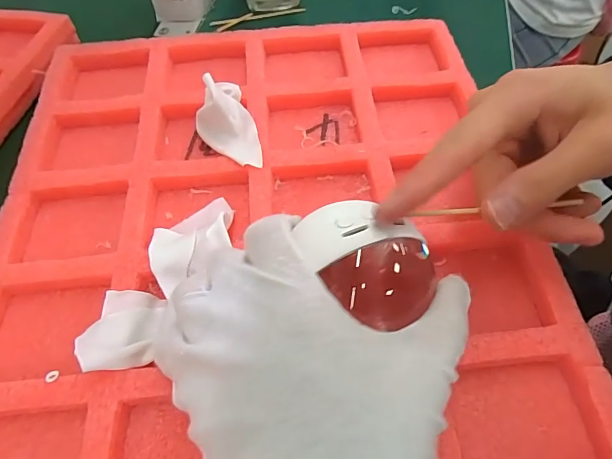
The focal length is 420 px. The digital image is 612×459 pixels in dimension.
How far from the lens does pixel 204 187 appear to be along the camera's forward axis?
11.51 inches

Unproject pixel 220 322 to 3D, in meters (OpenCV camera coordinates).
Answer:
(-0.035, 0.037, 0.172)

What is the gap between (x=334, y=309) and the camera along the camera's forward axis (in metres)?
0.16

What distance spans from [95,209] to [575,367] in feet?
0.97

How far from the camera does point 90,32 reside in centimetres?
62.7

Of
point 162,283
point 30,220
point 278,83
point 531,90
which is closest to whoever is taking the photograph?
point 531,90

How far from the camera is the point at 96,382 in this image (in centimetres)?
21.1

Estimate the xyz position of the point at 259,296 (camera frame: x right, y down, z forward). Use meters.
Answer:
(-0.018, 0.027, 0.168)

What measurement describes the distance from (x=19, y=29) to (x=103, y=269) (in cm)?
31.2

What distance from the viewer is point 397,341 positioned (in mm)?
167

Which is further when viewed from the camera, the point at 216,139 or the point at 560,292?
the point at 216,139

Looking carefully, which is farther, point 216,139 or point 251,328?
point 216,139

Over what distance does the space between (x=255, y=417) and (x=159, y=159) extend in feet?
0.66

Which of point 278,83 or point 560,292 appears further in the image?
point 278,83

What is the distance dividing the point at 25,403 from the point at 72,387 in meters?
0.02

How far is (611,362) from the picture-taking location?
367 millimetres

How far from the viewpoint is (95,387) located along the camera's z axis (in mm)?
211

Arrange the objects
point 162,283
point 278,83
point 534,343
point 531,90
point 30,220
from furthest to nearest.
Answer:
point 278,83 → point 30,220 → point 162,283 → point 534,343 → point 531,90

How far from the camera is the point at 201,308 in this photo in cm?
18.2

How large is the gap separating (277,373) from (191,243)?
0.416 ft

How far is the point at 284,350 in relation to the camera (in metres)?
0.15

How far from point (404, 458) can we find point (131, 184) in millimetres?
229

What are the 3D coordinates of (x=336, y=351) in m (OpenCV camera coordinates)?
(0.011, 0.044, 0.152)
